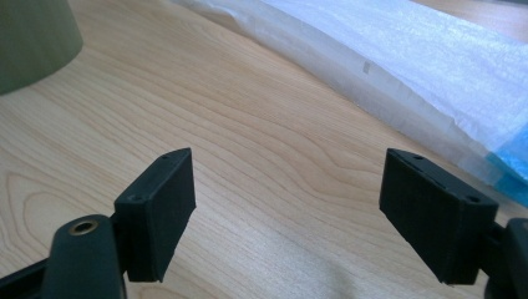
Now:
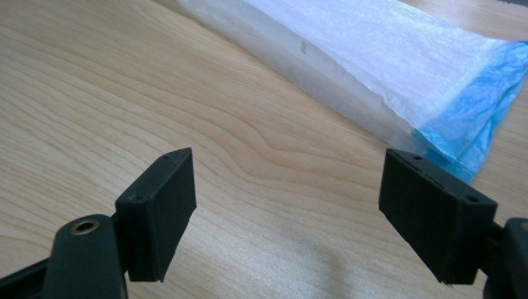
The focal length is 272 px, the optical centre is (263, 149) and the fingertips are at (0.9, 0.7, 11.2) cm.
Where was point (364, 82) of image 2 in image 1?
[432, 103]
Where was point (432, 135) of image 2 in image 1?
[510, 159]
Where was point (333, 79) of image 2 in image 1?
[397, 99]
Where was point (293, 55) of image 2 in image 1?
[354, 75]
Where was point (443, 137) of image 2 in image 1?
[523, 162]
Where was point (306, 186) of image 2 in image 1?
[374, 205]
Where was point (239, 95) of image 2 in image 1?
[301, 112]
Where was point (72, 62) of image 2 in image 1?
[147, 80]
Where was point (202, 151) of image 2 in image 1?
[269, 166]
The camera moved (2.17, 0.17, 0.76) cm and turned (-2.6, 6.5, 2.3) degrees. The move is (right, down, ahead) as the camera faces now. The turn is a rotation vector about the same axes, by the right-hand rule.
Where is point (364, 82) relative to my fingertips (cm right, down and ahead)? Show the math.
Match in image 1: (432, 103)
Lens distortion: small
Without the rotation = (432, 103) rotated by (2.6, -6.5, -2.3) degrees = (391, 88)
Shift in x = 391 - 364 = 27 px
Pixels from centre = 391 - 263 = 128 px
Depth = (focal length * move right - pixels from centre * move ahead) / shift = (272 * 2.17 - 128 * 0.76) / 27 = (590.24 - 97.28) / 27 = 492.96 / 27 = 18.3 cm
Right of the camera = (x - centre x) * depth / focal length = (364 - 263) * 18.3 / 272 = 6.8 cm
Down from the camera = (y - centre y) * depth / focal length = (82 - 149) * 18.3 / 272 = -4.5 cm
Offset = (right, down, depth) - fingertips = (6.8, -4.5, 18.3) - (0.9, 0.7, 11.2) = (5.9, -5.2, 7.1) cm
Would closing now pinch that exact spot? no
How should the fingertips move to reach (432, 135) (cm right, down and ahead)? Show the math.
Match in image 1: (510, 159)
Lens distortion: small
Without the rotation = (510, 159) rotated by (2.6, -6.5, -2.3) degrees = (459, 138)
Shift in x = 459 - 432 = 27 px
Pixels from centre = 459 - 263 = 196 px
Depth = (focal length * move right - pixels from centre * move ahead) / shift = (272 * 2.17 - 196 * 0.76) / 27 = (590.24 - 148.96) / 27 = 441.28 / 27 = 16.3 cm
Right of the camera ≈ 10.3 cm
Down from the camera ≈ -0.8 cm
Offset = (right, down, depth) - fingertips = (10.3, -0.8, 16.3) - (0.9, 0.7, 11.2) = (9.4, -1.5, 5.1) cm
Would closing now pinch that exact spot? no
